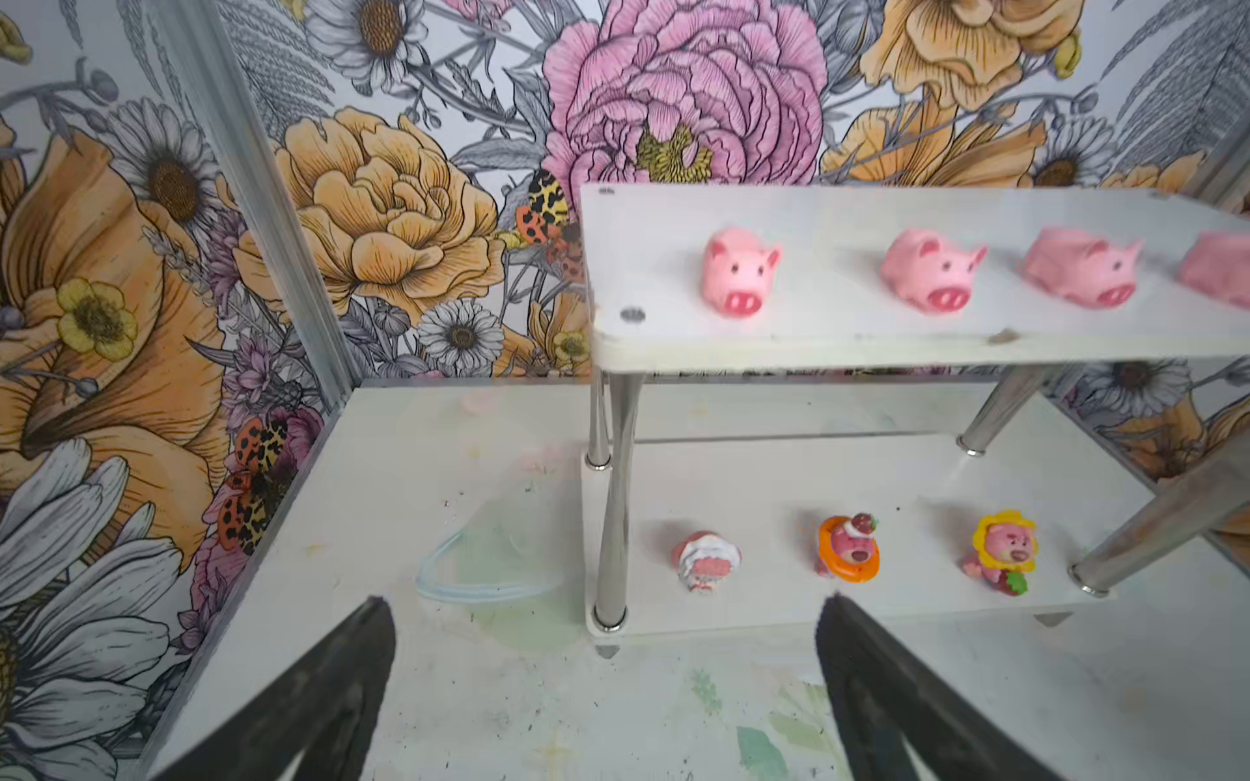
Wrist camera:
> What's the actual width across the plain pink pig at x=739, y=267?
31 mm
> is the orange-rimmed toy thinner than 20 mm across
nope
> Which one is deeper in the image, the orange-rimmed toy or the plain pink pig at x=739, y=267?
the orange-rimmed toy
